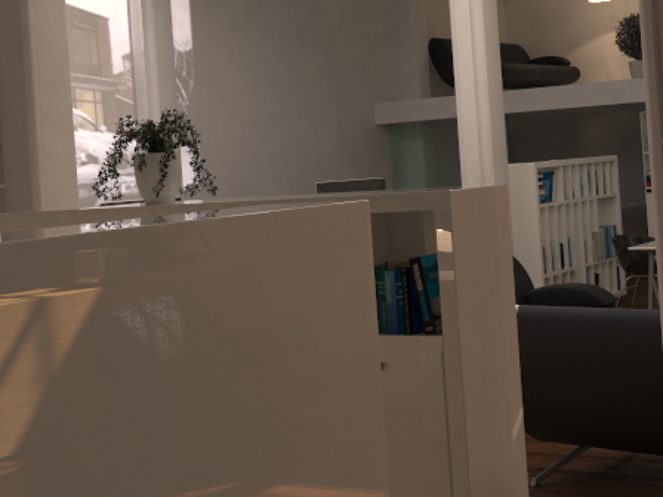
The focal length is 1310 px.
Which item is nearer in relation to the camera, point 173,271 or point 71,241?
point 71,241

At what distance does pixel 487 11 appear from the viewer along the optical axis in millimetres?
14109

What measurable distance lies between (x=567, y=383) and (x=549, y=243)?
7510 millimetres

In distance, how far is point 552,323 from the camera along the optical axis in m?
7.60

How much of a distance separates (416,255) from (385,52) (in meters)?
15.7

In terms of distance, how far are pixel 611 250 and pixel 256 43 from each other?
20.0 ft

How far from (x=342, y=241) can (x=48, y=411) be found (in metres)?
1.54

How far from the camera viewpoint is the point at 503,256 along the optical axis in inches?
240

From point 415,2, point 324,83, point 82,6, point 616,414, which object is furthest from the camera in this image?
point 415,2

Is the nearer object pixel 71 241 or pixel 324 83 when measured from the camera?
pixel 71 241

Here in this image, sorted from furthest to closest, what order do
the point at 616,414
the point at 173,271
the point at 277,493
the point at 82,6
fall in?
the point at 82,6, the point at 616,414, the point at 277,493, the point at 173,271

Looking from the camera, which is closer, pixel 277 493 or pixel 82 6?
pixel 277 493

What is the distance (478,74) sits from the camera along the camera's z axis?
46.2 ft

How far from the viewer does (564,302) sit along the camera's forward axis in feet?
38.9

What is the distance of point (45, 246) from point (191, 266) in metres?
0.63

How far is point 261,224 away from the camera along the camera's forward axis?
466 centimetres

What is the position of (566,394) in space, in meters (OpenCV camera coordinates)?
(1.37, 0.85, 7.68)

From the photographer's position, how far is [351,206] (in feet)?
16.8

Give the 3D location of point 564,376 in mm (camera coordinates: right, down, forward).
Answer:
(1354, 743, 7615)

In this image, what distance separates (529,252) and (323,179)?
6.01 m

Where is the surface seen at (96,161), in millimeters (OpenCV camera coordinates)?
(-2882, -1079, 16449)

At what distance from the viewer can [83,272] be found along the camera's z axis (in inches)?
157

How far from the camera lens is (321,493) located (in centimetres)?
492
